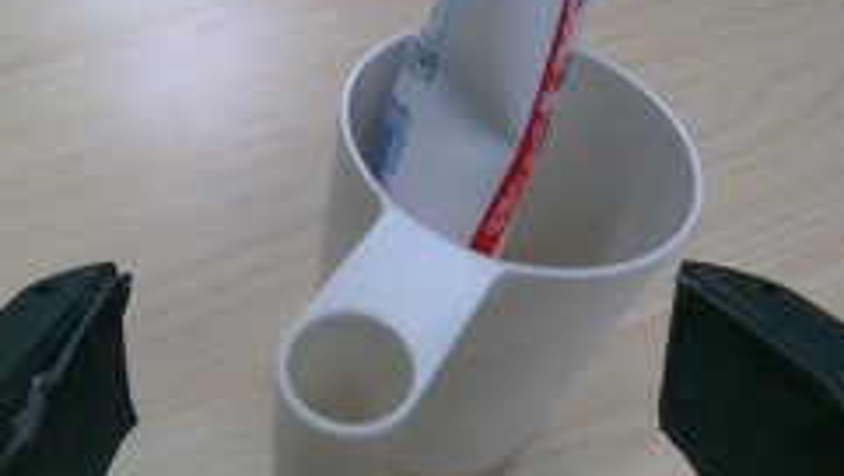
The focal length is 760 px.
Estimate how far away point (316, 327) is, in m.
0.119
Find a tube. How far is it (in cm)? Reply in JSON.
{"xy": [509, 64], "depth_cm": 14.7}
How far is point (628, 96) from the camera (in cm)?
17.2
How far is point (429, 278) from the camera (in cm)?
12.7
